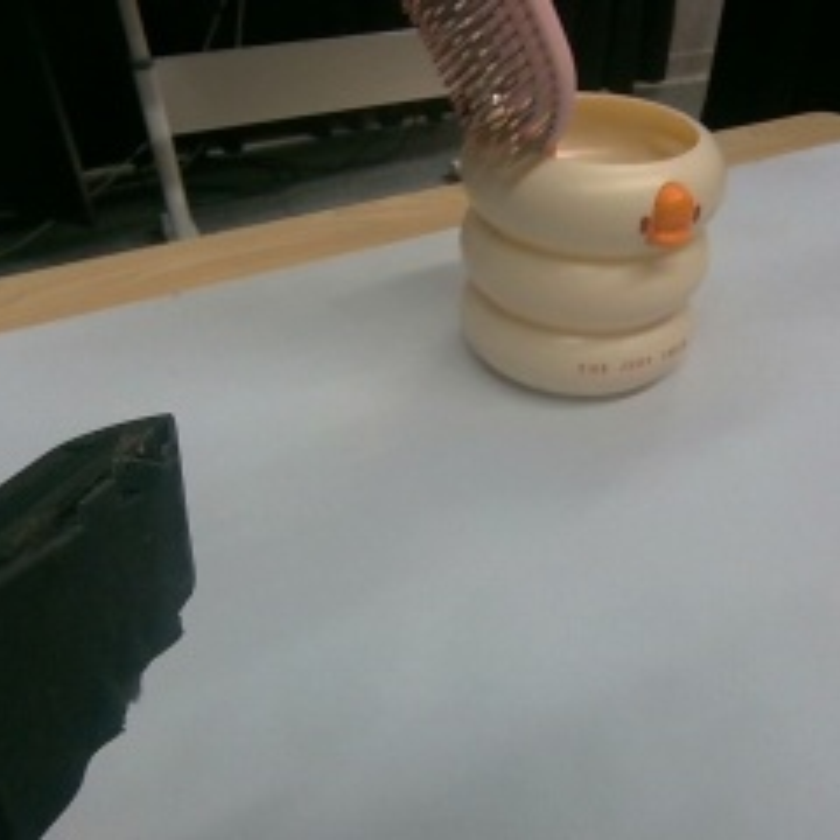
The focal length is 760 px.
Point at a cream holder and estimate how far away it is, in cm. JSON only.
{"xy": [586, 222], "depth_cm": 26.4}
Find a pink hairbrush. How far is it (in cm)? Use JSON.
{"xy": [491, 40], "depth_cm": 23.1}
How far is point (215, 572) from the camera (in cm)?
24.7
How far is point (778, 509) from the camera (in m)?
0.276
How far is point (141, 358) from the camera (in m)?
0.335
